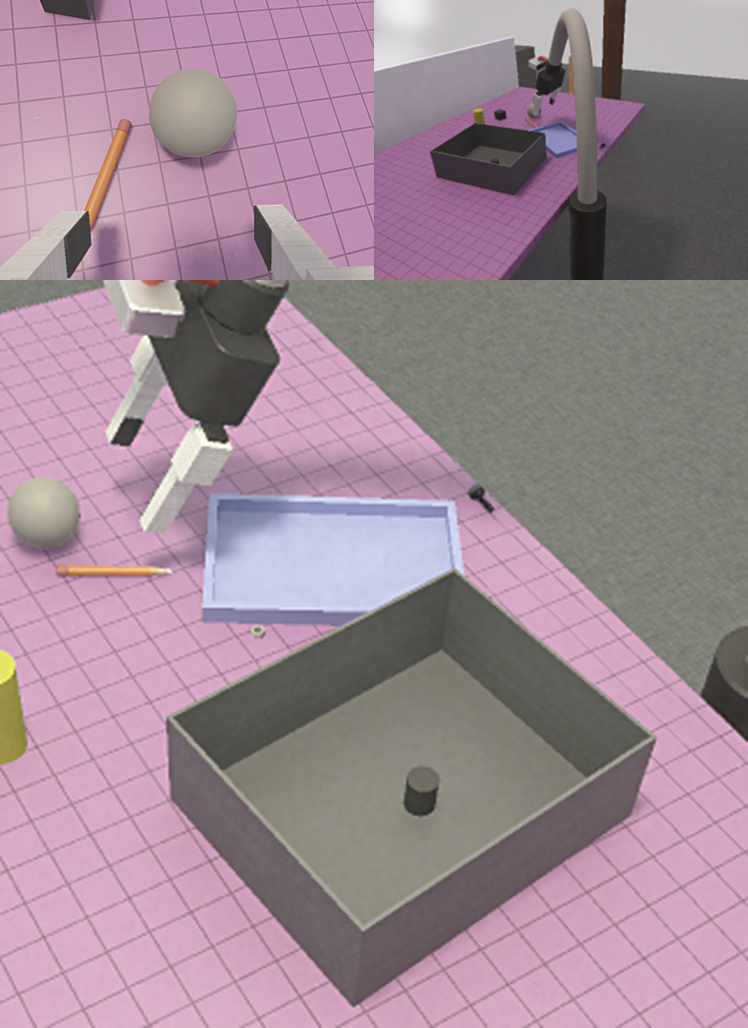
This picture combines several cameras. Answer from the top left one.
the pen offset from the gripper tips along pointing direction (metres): 0.05
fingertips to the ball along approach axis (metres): 0.03
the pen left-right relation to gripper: left
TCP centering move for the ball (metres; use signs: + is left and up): [-0.01, 0.05]
